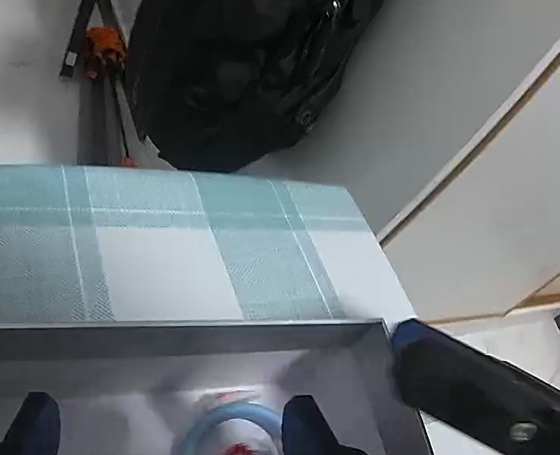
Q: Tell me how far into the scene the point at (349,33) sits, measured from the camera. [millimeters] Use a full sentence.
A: The point at (349,33) is at a depth of 425 millimeters.
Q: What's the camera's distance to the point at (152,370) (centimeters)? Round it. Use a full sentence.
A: The point at (152,370) sits 17 centimeters from the camera.
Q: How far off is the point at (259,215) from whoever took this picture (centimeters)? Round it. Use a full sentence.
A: From where the picture was taken, the point at (259,215) is about 31 centimeters away.
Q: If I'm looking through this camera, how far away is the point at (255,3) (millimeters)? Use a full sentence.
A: In this image, the depth of the point at (255,3) is roughly 384 millimeters.
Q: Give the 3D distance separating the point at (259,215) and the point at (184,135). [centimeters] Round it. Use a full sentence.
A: The segment joining the point at (259,215) and the point at (184,135) has a length of 22 centimeters.
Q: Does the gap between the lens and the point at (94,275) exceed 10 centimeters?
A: Yes
